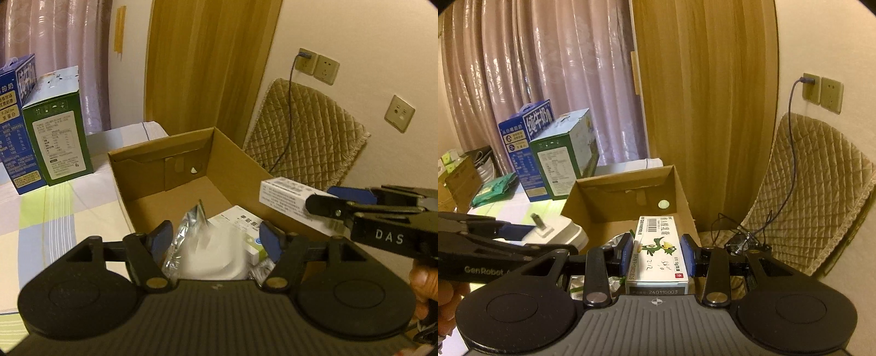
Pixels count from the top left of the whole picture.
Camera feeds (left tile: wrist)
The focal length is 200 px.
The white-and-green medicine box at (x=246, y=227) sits 32.6 cm from the camera.
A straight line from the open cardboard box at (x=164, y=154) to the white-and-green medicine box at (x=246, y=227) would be 19.1 cm long.
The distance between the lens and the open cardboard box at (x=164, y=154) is 35.5 cm.
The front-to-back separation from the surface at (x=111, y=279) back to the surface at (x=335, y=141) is 51.3 cm.
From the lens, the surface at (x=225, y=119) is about 83.6 cm away.
